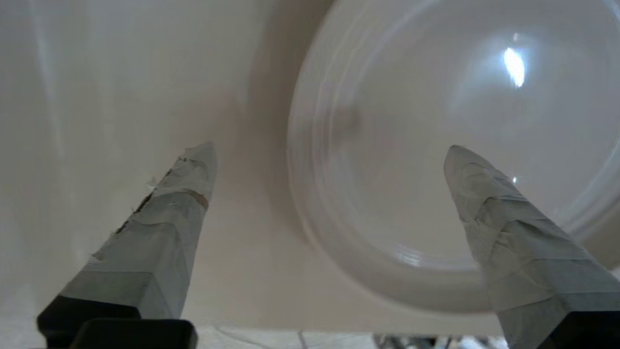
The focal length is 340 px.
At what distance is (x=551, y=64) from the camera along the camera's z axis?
0.537ft

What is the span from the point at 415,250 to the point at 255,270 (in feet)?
0.306

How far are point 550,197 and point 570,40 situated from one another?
0.273 feet

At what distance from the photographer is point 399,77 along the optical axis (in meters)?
0.159

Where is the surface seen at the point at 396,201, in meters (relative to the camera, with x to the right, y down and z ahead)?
(0.047, 0.015, 0.188)

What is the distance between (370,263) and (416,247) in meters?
0.029

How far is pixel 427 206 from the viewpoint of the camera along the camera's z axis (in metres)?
0.191

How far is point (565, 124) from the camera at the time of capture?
177 millimetres

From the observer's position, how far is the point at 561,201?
0.633 ft

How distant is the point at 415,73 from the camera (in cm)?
15.9

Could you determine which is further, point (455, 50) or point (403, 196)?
point (403, 196)

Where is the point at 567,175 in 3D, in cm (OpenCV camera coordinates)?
(14.1, 0.0, 18.8)

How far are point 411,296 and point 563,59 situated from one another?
14.5 centimetres

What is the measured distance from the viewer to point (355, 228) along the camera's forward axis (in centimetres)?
18.6

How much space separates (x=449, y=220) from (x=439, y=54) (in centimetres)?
9.2

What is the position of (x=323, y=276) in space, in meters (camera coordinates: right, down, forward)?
(0.008, 0.061, 0.205)

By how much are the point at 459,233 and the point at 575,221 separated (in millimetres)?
64

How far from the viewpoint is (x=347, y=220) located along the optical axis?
0.600 ft

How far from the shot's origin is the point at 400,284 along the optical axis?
0.198m
